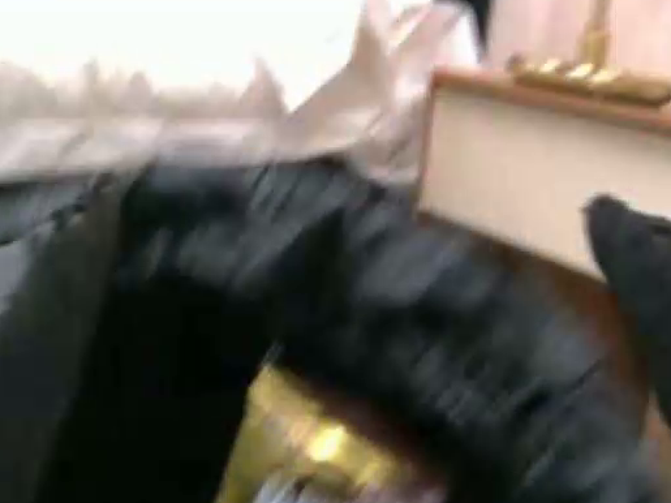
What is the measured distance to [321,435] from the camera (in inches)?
8.93

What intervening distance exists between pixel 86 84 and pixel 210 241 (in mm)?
459

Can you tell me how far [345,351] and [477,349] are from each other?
0.050m

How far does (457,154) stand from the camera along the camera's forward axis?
956 millimetres

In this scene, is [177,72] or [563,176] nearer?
[177,72]

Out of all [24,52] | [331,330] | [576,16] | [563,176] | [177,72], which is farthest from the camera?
[576,16]

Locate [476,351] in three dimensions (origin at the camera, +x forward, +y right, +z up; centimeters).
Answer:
(19.1, 4.1, -2.2)

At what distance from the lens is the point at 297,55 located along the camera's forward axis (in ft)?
2.507

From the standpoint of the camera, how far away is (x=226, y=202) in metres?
0.238

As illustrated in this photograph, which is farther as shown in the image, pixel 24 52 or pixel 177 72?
pixel 177 72

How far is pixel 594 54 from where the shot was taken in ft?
3.067

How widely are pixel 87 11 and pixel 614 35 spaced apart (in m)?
0.895

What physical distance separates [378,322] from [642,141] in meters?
0.676

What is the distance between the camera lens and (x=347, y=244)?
0.721ft

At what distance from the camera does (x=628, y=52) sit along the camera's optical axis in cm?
111.0

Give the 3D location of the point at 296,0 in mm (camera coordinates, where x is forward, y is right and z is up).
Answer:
(756, -48, 227)

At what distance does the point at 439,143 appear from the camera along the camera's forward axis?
0.976 metres

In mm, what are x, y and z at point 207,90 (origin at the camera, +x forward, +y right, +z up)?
(730, -149, 141)

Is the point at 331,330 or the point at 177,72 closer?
the point at 331,330

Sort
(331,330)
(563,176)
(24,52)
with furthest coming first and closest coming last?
(563,176) → (24,52) → (331,330)

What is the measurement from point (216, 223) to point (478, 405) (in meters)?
0.108

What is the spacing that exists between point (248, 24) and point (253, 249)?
22.18 inches

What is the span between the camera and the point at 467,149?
3.099 ft
